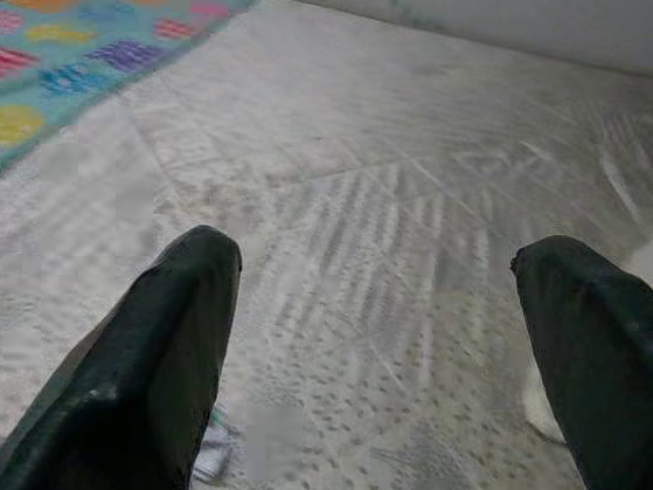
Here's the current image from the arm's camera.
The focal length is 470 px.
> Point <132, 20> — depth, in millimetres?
1115 millimetres.
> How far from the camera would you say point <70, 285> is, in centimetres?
55.1 centimetres.
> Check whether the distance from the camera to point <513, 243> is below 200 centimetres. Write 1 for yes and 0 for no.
1
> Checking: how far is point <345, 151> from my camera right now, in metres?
0.823 metres.
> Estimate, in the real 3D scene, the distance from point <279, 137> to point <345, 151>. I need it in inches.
4.7 inches.
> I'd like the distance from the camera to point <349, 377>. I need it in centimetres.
50.2 centimetres.
